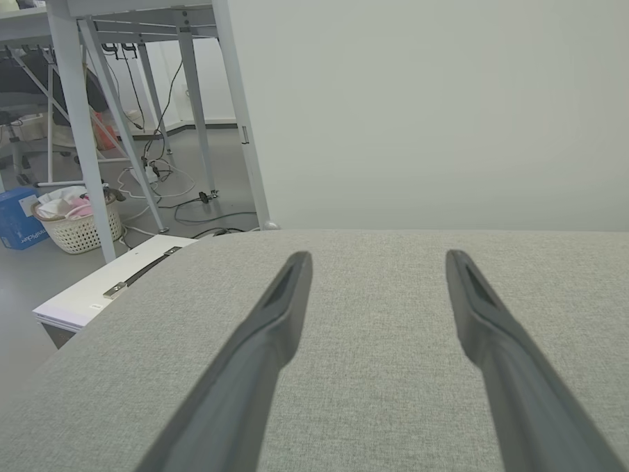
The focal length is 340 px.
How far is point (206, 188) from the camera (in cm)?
175.3
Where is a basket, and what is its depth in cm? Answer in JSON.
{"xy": [73, 231], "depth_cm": 118.2}
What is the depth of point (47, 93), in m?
1.85
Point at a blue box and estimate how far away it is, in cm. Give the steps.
Position in the image: (20, 230)
Opposite edges: (6, 191), (26, 247)
Apparent size = sqrt((26 - 6)**2 + (247 - 191)**2) = 59 px
Physical size ~ 22.9 cm
Depth = focal length * physical size / apparent size = 340 * 22.9 / 59 = 132.0 cm
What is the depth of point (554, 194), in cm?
64.5
